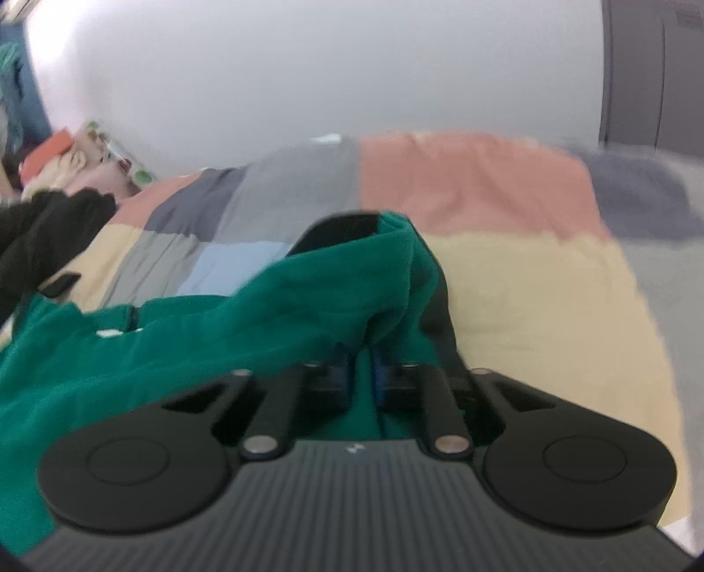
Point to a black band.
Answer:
(339, 229)

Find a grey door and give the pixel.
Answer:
(651,66)

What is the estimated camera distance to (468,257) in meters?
0.218

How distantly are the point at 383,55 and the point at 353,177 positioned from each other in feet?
3.322

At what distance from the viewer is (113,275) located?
32.4 centimetres

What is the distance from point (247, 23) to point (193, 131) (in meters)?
0.569

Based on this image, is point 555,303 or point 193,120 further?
point 193,120

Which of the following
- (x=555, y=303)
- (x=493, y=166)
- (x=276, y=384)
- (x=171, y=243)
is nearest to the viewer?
(x=276, y=384)

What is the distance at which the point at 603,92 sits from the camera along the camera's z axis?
90.7cm

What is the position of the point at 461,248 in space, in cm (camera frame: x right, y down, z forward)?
(7.2, -2.1, 22.6)

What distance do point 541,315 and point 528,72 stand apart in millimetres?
1239

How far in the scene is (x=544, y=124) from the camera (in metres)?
1.078

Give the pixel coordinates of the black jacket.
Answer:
[40,233]

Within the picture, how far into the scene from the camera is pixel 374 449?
5.8 cm

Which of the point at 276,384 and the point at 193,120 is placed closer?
the point at 276,384

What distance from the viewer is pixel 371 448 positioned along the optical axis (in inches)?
2.28

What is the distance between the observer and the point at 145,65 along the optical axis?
41.14 inches

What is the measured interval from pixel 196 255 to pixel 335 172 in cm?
16.5

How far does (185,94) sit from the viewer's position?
3.793 ft

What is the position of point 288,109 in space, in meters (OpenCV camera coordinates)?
(-0.289, -0.687, 1.195)
